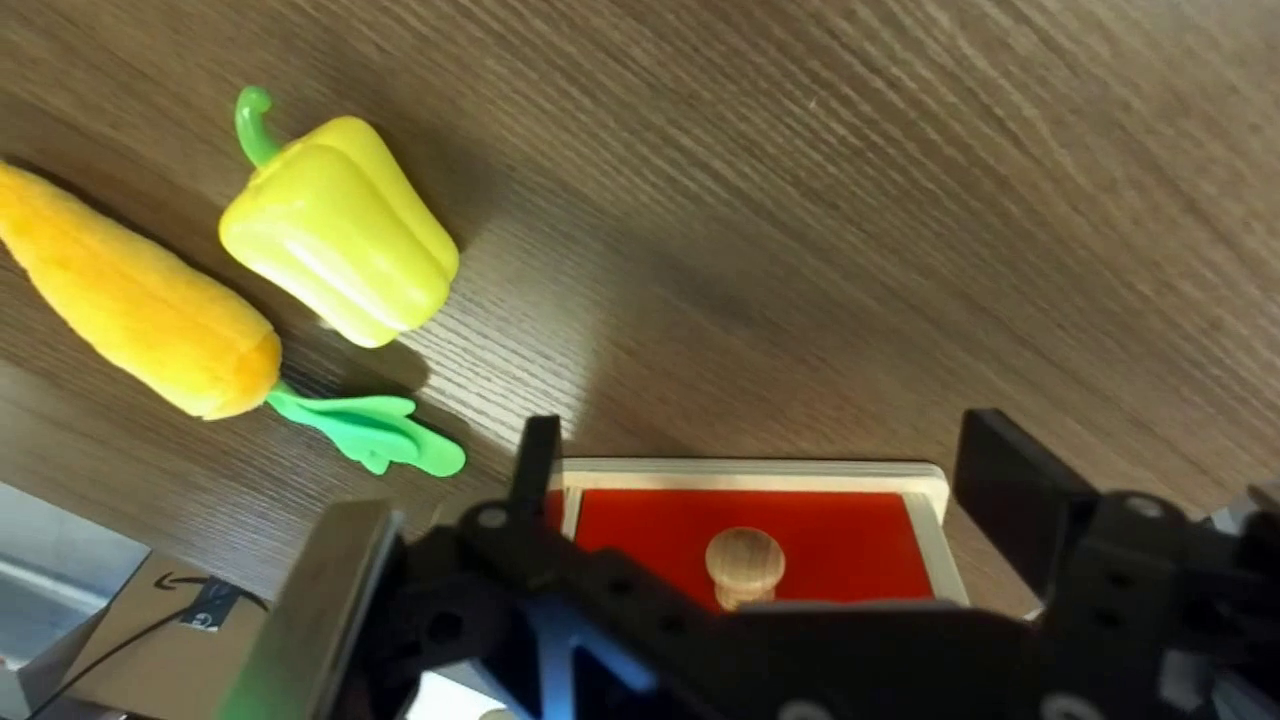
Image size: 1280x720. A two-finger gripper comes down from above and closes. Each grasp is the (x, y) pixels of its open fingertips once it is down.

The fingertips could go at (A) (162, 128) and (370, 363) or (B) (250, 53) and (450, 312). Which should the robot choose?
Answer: B

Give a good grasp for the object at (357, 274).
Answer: [[228, 73], [468, 305]]

